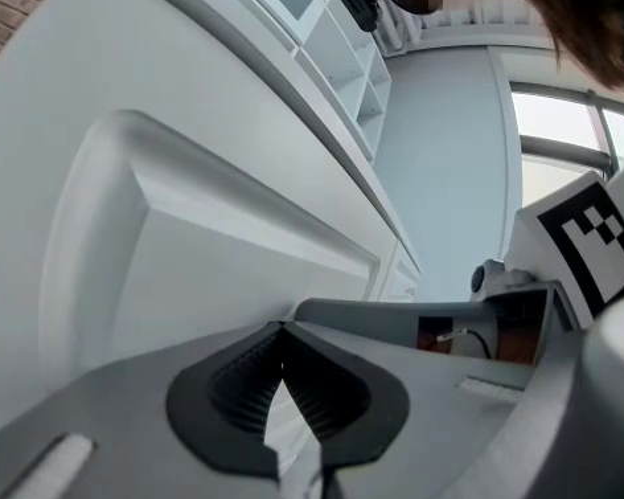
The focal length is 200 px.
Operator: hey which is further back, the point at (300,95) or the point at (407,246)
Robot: The point at (407,246)
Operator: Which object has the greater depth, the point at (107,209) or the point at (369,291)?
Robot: The point at (369,291)
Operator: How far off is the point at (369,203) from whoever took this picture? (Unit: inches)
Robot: Roughly 7.9 inches
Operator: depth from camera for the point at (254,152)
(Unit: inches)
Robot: Roughly 3.2 inches
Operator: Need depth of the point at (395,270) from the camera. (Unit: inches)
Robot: Roughly 13.9 inches
